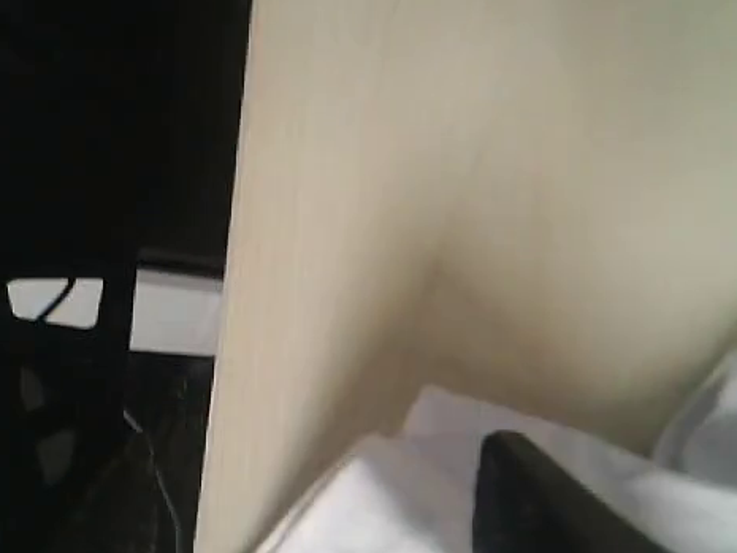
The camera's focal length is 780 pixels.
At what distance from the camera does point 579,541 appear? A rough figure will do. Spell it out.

Nine centimetres

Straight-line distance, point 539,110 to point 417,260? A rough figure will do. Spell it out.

Four centimetres

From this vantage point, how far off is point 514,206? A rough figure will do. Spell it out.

Seventeen centimetres

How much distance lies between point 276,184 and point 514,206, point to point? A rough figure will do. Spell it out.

Five centimetres

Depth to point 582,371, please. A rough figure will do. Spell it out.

Sixteen centimetres

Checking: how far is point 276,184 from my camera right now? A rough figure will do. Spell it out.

Eighteen centimetres

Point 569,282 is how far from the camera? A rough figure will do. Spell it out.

Sixteen centimetres

